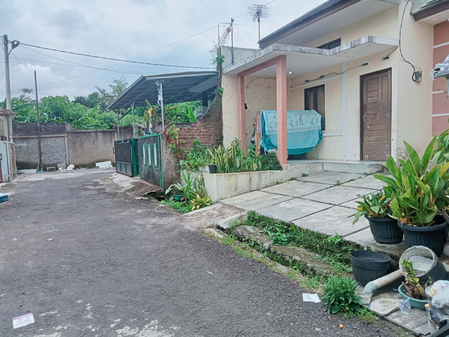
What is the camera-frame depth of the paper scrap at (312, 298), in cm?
337.7
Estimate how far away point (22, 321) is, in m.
3.093
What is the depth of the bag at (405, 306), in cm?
297.0
